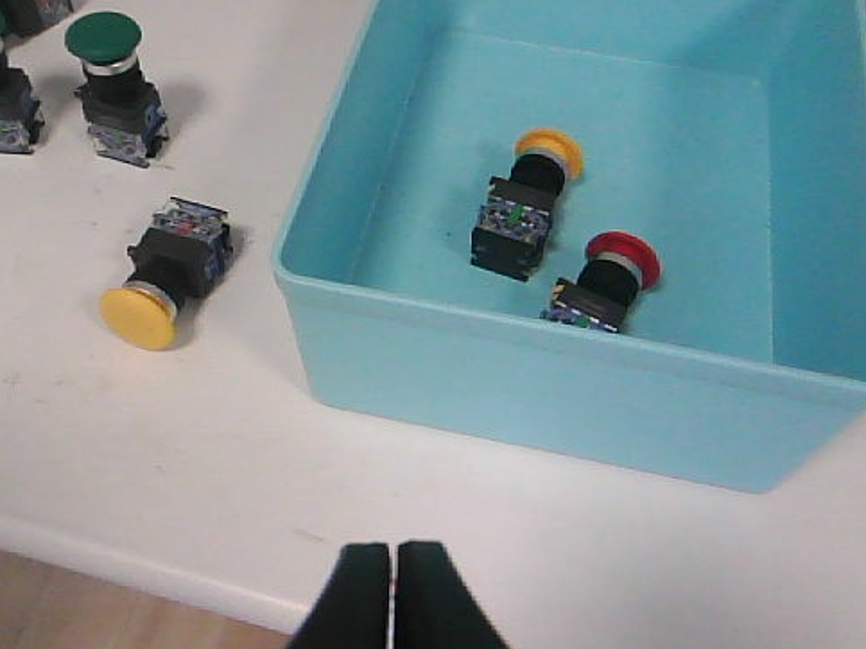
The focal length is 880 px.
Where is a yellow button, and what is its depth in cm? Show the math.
Location: (133, 314)
Edges: (101, 298), (175, 335)
Apparent span = sqrt((175 - 101)**2 + (335 - 298)**2) = 83 px
Actual span ~ 3.8 cm
Distance = focal length * actual span / apparent span = 880 * 3.8 / 83 = 40.3 cm
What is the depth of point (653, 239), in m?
0.487
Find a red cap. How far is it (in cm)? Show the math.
Location: (628, 244)
Edges: (595, 238), (661, 275)
Apparent span = sqrt((661 - 595)**2 + (275 - 238)**2) = 76 px
Actual span ~ 3.8 cm
Distance = focal length * actual span / apparent span = 880 * 3.8 / 76 = 44.0 cm
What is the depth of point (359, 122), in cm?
43.2
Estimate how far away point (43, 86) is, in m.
0.538
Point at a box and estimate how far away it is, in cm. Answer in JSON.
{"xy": [714, 101], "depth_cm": 54.7}
